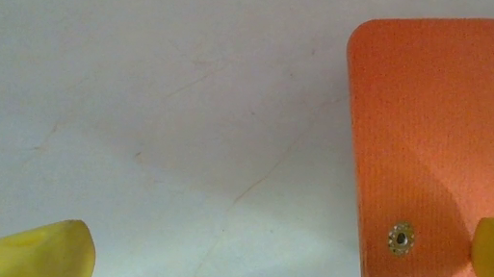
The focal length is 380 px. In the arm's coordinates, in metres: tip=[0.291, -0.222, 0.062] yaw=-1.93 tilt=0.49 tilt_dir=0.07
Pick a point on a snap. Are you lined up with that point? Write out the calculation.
Snap: at (400, 236)
Spot straight below the gripper: (308, 191)
Error right in the picture ~ 0.028 m
Error up in the picture ~ 0.002 m
Picture right, in the arm's axes = (cos(yaw), sin(yaw)) = (cos(-1.93), sin(-1.93)) = (-0.352, -0.936)
Picture up, in the arm's axes = (-sin(yaw), cos(yaw)) = (0.936, -0.352)
Move = error right * picture right + error up * picture up = 0.028 * (-0.352, -0.936) + 0.002 * (0.936, -0.352) = (-0.008, -0.027) m
New position = tip + move = (0.291, -0.222) + (-0.008, -0.027) = (0.283, -0.249) m
Length of the move = sqrt((-0.008)**2 + (-0.027)**2) = 0.028 m
Lined up (within 0.02 m)? 0.028 >= 0.02, so no
